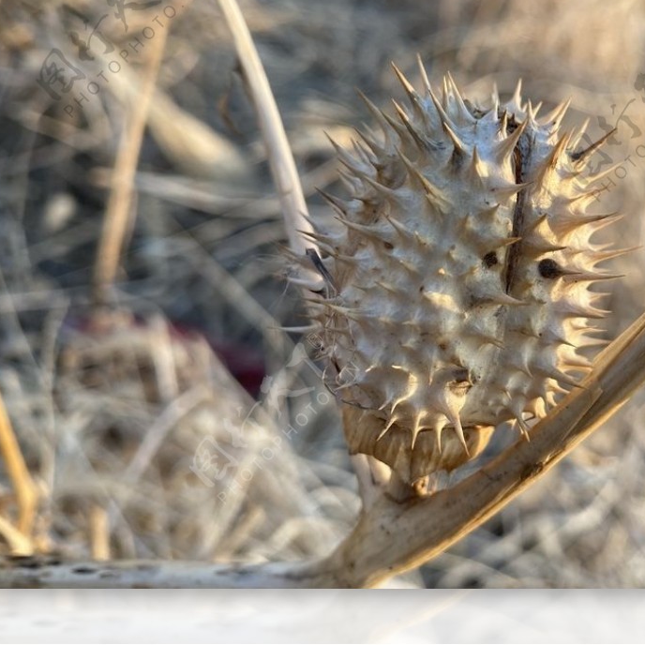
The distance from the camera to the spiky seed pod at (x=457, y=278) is 0.165 metres.
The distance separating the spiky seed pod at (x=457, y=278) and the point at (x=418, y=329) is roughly 0.007 metres.
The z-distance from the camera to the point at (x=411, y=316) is 0.164 metres.
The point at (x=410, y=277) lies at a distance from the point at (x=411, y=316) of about 0.004 metres.
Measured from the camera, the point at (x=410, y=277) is 0.165 metres away.
